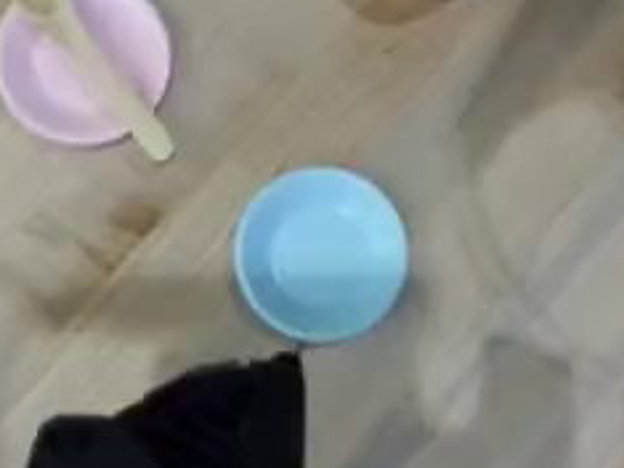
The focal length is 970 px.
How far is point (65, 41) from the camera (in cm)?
43.5
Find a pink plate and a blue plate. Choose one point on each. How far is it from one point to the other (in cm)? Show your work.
Pink plate: at (43, 97), depth ≈ 43.7 cm
Blue plate: at (322, 235), depth ≈ 44.3 cm
Offset across the image ≈ 14.0 cm
Depth offset = 44.3 - 43.7 = 0.6 cm
Total distance = √(offset across the image² + depth offset²) = √(14.0² + 0.6²) = 14.0 cm
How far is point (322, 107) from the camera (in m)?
0.45
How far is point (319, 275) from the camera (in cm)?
44.2
